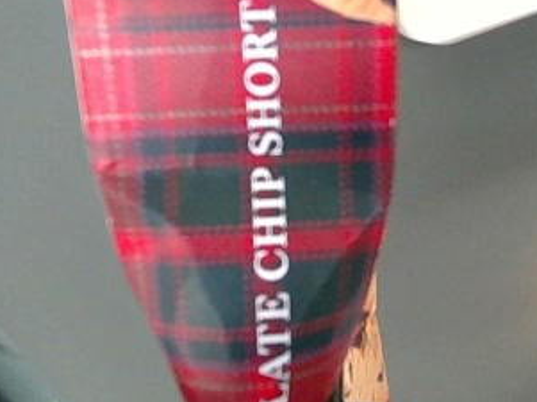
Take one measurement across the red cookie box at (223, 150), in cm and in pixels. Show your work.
True size ≈ 3.7 cm
Endpoints: (89, 152), (395, 148)
Size in pixels = √((395 - 89)² + (152 - 148)²) = 306 px
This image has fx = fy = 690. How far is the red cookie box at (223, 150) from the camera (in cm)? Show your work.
Depth = focal length × true size / size in pixels = 690 × 3.7 / 306 = 8.3 cm
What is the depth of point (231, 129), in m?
0.08
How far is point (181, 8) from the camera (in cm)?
7.8
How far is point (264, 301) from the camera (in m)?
0.09
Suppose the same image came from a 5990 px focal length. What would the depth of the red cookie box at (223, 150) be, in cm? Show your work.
Depth = focal length × true size / size in pixels = 5990 × 3.7 / 306 = 72.4 cm
